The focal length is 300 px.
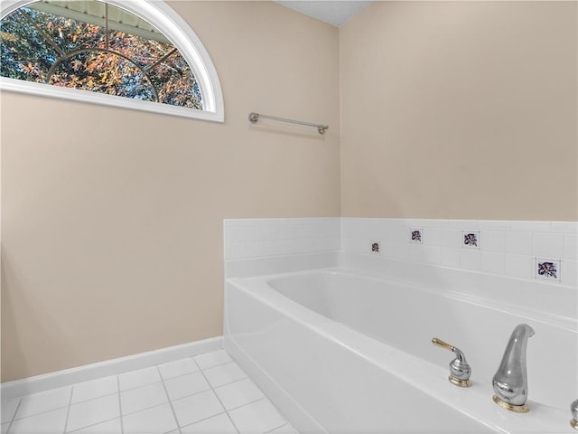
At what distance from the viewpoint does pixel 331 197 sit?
2.43 m

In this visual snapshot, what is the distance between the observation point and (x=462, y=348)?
143 centimetres

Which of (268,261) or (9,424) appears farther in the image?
(268,261)

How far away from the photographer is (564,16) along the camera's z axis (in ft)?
4.09

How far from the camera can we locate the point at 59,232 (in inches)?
60.2

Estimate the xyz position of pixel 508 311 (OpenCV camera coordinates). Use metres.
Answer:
(0.96, 0.41, 1.31)

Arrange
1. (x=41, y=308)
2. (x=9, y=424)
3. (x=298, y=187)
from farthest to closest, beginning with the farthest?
(x=298, y=187) > (x=41, y=308) > (x=9, y=424)

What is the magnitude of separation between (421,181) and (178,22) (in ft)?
5.77

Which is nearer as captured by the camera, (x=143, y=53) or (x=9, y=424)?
(x=9, y=424)

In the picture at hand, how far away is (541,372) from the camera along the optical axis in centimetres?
115

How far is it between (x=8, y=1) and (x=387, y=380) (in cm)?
234

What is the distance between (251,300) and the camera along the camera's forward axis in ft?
5.23

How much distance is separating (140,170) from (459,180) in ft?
5.84

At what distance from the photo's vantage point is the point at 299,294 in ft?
6.68

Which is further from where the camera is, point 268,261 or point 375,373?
point 268,261

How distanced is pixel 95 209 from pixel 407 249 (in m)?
1.83

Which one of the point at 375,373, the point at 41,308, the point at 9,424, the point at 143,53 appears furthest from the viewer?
the point at 143,53

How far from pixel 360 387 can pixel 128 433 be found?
983 millimetres

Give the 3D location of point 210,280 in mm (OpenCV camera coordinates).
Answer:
(-504, 410, 1935)

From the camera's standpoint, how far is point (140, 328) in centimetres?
172

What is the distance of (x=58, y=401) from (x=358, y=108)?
250 cm

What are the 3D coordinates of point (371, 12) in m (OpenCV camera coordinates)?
(0.59, -1.47, 2.16)

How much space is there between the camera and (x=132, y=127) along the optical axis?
1.69m
